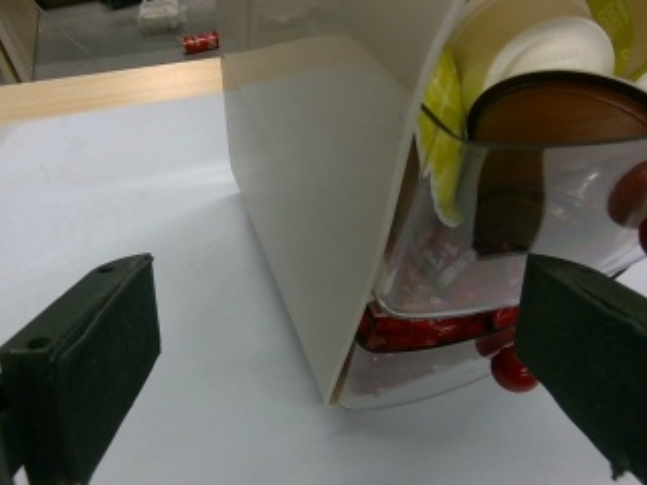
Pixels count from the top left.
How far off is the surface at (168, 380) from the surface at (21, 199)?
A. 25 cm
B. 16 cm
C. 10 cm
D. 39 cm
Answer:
B. 16 cm
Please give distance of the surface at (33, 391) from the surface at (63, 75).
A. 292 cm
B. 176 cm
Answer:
B. 176 cm
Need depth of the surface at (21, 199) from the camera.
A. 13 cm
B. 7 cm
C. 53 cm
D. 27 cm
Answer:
D. 27 cm
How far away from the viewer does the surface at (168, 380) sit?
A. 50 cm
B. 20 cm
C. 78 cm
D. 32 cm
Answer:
B. 20 cm
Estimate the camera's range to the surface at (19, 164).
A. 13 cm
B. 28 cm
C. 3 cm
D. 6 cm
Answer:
B. 28 cm
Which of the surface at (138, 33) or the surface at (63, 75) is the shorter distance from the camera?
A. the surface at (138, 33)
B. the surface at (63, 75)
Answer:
B. the surface at (63, 75)
